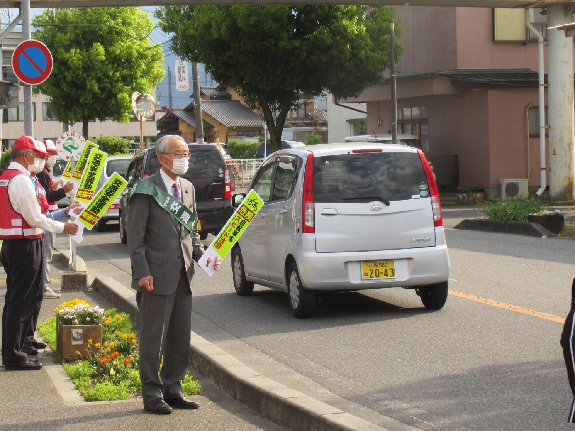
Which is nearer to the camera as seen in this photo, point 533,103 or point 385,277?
point 385,277

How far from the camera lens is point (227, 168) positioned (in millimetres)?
16560

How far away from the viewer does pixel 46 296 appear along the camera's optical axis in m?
10.3

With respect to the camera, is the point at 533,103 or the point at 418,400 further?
the point at 533,103

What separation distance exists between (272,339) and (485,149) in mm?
20203

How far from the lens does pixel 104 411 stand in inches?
220

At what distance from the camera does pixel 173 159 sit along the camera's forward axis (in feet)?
18.3

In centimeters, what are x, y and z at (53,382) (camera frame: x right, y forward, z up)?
(-179, 640, -128)

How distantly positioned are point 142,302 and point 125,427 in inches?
32.8

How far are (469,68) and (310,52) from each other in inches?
210

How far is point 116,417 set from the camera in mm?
5457

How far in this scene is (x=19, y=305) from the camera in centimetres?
667

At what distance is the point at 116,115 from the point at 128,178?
86.4ft

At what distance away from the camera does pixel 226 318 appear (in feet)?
29.4

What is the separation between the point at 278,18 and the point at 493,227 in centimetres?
1204

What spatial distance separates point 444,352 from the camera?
277 inches

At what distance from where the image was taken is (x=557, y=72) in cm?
2245

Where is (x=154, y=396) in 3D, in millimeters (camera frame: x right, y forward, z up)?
(-879, 5534, -1195)

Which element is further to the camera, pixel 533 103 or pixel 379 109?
pixel 379 109

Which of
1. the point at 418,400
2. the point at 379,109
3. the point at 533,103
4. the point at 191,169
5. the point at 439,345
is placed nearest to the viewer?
the point at 418,400

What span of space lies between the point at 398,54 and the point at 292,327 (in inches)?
874

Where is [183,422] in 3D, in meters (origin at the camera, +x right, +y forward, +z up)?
(-0.66, 5.33, -1.32)

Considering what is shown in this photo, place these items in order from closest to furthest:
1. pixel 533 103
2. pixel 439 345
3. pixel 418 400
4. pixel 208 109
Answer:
pixel 418 400 → pixel 439 345 → pixel 533 103 → pixel 208 109
